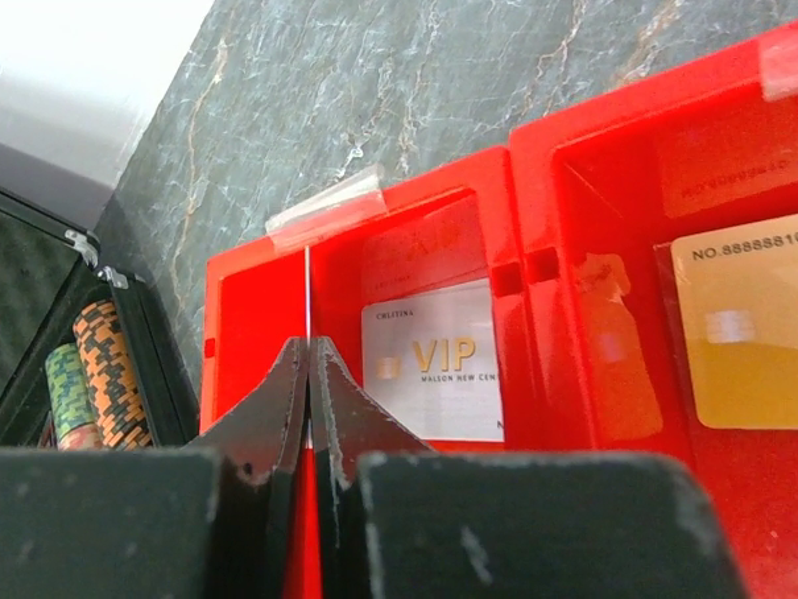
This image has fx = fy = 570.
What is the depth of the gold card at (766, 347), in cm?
14.7
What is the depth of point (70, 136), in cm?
44.2
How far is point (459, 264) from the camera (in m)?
0.20
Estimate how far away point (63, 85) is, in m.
0.42
